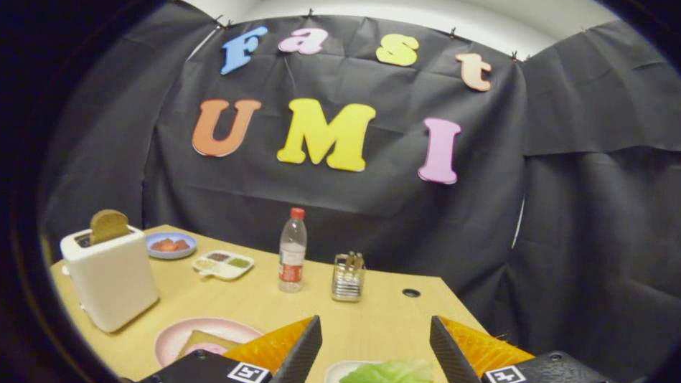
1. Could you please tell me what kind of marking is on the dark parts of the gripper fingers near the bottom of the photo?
Black-and-white square markers
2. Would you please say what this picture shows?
A gripper with orange and black fingers reaches over a wooden table set with food, a toaster and a bottle, in front of a black curtain with colorful letters.
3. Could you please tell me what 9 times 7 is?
63
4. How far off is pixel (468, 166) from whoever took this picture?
85.4cm
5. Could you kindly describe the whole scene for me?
A light wooden table holds a white toaster with a slice of bread in it, plates of food, a divided tray, a plastic bottle and a small metal holder. Behind it hangs a black curtain with colorful letters spelling "Fast UMI". Two orange and black gripper fingers reach in from the bottom, with some green leaves on a dish between them.
